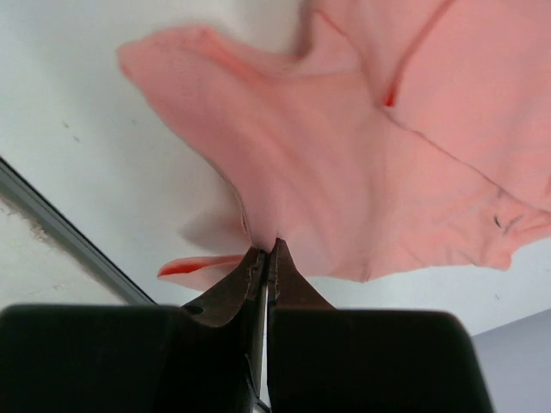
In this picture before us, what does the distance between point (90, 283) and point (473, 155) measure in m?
0.259

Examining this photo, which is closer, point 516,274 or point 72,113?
point 72,113

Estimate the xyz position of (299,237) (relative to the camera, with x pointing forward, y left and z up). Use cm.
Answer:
(22.6, -1.1, -2.2)

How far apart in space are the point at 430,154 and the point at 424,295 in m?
0.210

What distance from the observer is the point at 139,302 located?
0.249 meters

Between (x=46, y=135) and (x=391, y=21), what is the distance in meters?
0.158

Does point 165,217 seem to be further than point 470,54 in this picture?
Yes

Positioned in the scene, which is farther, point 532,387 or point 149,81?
point 532,387

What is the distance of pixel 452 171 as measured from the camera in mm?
221

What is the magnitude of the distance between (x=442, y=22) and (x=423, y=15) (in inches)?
0.48

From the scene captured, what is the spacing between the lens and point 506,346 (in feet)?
1.741

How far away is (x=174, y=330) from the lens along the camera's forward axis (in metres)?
0.033

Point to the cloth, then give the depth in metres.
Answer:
[362, 164], 0.198 metres

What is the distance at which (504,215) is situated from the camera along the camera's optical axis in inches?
10.63

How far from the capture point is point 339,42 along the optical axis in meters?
0.136

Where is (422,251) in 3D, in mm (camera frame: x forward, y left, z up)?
(278, -115, -39)

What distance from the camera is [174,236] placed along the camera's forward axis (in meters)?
0.210

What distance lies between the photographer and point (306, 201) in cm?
20.8
